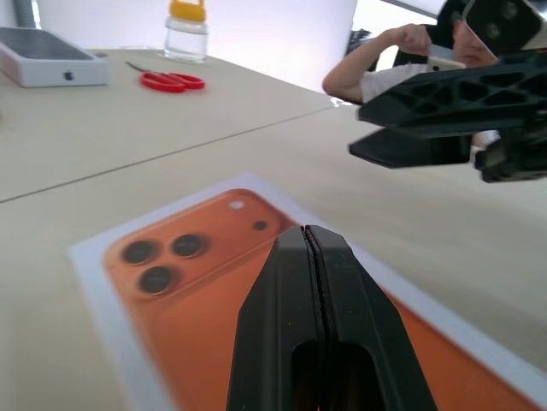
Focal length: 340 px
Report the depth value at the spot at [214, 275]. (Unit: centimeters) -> 17.5 cm
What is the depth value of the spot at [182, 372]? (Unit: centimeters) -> 12.9 cm
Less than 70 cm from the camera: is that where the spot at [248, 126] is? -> yes
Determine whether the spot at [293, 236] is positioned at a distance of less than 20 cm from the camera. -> yes
